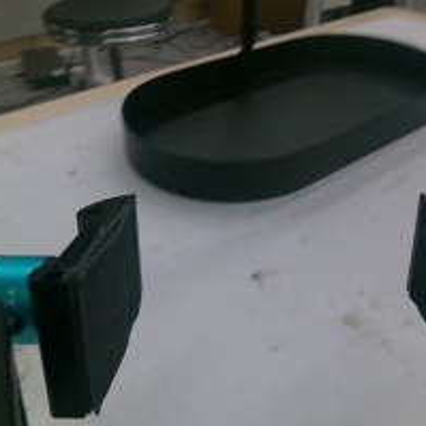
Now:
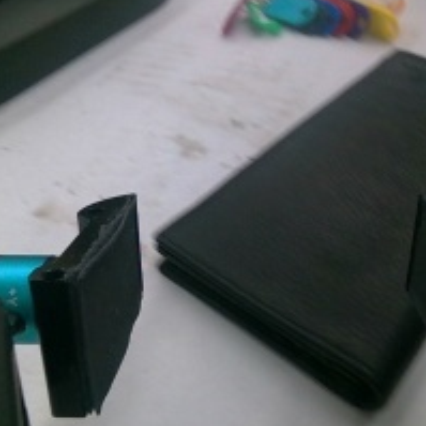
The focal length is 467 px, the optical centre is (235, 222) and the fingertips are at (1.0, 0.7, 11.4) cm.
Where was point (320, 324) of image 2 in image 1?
out of view
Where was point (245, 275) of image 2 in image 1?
out of view
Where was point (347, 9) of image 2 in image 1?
out of view
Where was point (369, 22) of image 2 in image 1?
out of view
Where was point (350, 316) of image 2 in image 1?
out of view
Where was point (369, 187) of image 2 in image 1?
out of view
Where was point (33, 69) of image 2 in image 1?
[328, 165]
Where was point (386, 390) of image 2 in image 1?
out of view
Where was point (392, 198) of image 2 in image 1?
out of view
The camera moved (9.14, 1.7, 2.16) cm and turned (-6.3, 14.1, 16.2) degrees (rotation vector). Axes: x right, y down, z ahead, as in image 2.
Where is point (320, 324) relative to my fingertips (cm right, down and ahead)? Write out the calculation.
Same point in image 1: out of view, so can't triangulate
Estimated depth ≈ 14.1 cm
Right of the camera = (x - centre x) · depth / focal length = (320 - 235) · 14.1 / 467 = 2.6 cm
Down from the camera = (y - centre y) · depth / focal length = (324 - 222) · 14.1 / 467 = 3.1 cm
Offset = (right, down, depth) - fingertips = (2.6, 3.1, 14.1) - (1.0, 0.7, 11.4) = (1.6, 2.4, 2.7) cm
Between the fingers? no
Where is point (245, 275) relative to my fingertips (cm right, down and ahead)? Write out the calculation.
Same point in image 1: out of view, so can't triangulate
Estimated depth ≈ 15.5 cm
Right of the camera = (x - centre x) · depth / focal length = (245 - 235) · 15.5 / 467 = 0.3 cm
Down from the camera = (y - centre y) · depth / focal length = (275 - 222) · 15.5 / 467 = 1.8 cm
Offset = (right, down, depth) - fingertips = (0.3, 1.8, 15.5) - (1.0, 0.7, 11.4) = (-0.7, 1.1, 4.1) cm
Between the fingers? no
